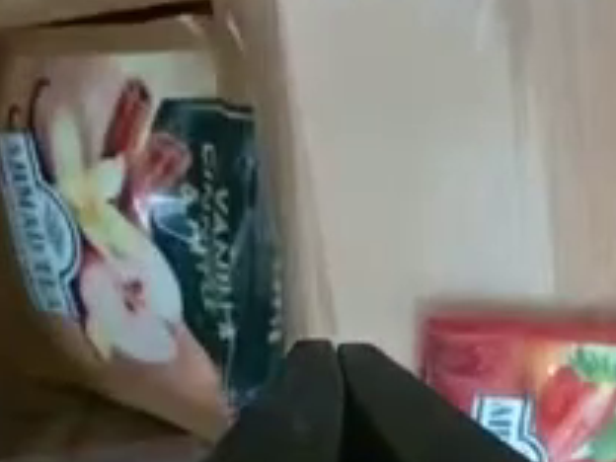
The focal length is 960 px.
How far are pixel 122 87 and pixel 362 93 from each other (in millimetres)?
53

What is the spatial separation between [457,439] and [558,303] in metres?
0.12

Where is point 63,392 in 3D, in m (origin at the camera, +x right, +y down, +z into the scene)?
(-0.044, 0.029, 0.170)

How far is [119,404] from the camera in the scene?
16.4cm

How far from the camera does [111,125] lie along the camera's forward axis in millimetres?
140

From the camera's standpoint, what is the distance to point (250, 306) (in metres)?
0.14

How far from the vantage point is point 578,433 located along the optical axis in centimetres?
20.0

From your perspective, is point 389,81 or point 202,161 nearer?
point 202,161

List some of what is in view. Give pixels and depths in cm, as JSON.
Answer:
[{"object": "pale sachet", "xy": [137, 235], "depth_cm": 14.3}, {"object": "red sachet", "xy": [614, 422], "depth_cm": 20.0}]

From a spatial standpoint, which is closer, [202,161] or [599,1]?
[202,161]

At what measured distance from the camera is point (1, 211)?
0.17 meters

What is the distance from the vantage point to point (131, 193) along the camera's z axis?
0.465 feet

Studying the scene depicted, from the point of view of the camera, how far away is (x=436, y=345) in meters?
0.19

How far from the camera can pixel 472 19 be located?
17.4 cm

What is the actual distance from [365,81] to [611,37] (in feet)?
0.15

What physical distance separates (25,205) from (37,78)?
0.070 ft

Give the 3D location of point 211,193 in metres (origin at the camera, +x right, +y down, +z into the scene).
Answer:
(-0.014, -0.005, 0.136)
